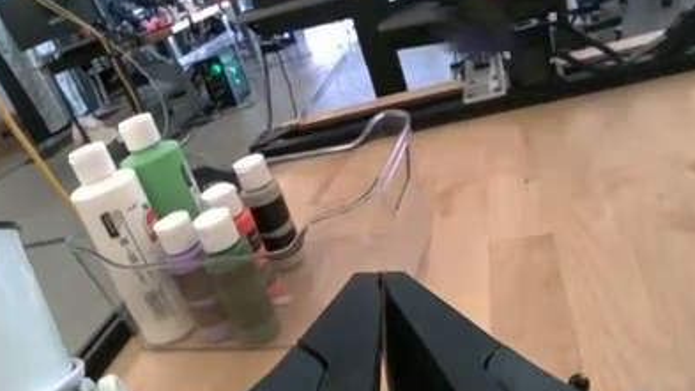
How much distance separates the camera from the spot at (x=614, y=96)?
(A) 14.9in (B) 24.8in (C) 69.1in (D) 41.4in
B
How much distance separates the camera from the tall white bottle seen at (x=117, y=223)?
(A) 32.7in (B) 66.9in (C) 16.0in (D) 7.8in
C
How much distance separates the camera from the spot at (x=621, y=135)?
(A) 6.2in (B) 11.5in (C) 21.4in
C
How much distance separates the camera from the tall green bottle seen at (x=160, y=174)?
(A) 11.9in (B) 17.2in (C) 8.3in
B
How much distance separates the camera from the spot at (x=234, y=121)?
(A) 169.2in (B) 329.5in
A
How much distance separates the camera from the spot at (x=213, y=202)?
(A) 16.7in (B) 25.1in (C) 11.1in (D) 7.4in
A
